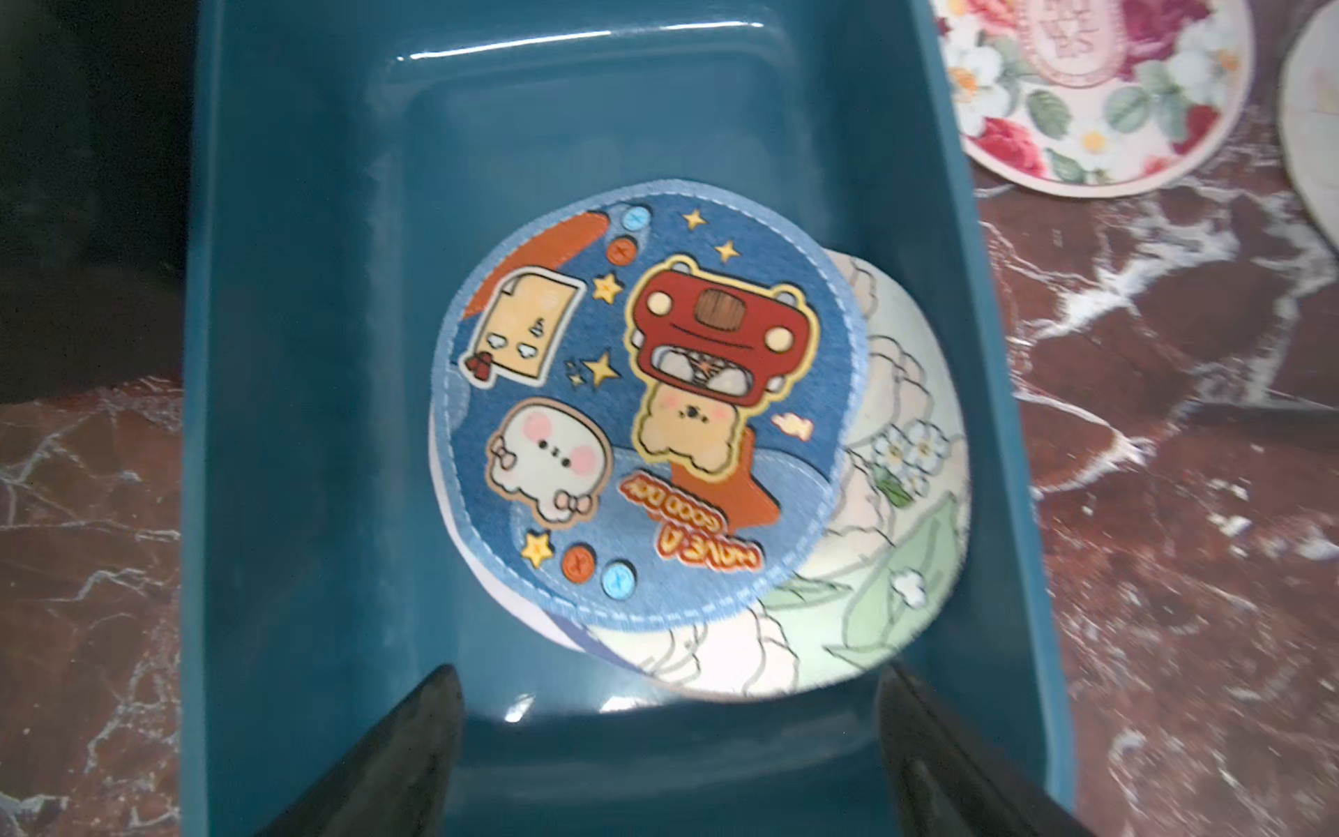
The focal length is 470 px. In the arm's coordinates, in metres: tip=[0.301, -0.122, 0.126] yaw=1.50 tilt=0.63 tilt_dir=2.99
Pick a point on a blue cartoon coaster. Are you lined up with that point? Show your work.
Blue cartoon coaster: pixel (644, 405)
Going straight down, the gripper lands at: (654, 594)
Gap right in the image ≈ -0.004 m
Gap up in the image ≈ 0.070 m
Image right, in the arm's axes = (cos(yaw), sin(yaw)) = (cos(1.50), sin(1.50)) = (0.071, 0.997)
Image up, in the arm's axes = (-sin(yaw), cos(yaw)) = (-0.997, 0.071)
Move = gap right * image right + gap up * image up = -0.004 * (0.071, 0.997) + 0.070 * (-0.997, 0.071) = (-0.070, 0.001) m
Target = tip + move = (0.301, -0.122) + (-0.070, 0.001) = (0.231, -0.121) m
Distance to move = sqrt((-0.070)^2 + 0.001^2) = 0.070 m
Lined up (within 0.02 m)? 0.070 >= 0.02, so no
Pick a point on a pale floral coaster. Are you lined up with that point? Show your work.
Pale floral coaster: pixel (891, 552)
Going straight down, the gripper lands at: (654, 594)
Gap right in the image ≈ 0.088 m
Gap up in the image ≈ 0.016 m
Image right, in the arm's axes = (cos(yaw), sin(yaw)) = (cos(1.50), sin(1.50)) = (0.071, 0.997)
Image up, in the arm's axes = (-sin(yaw), cos(yaw)) = (-0.997, 0.071)
Move = gap right * image right + gap up * image up = 0.088 * (0.071, 0.997) + 0.016 * (-0.997, 0.071) = (-0.010, 0.089) m
Target = tip + move = (0.301, -0.122) + (-0.010, 0.089) = (0.291, -0.033) m
Distance to move = sqrt((-0.010)^2 + 0.089^2) = 0.090 m
Lined up (within 0.02 m)? 0.090 >= 0.02, so no
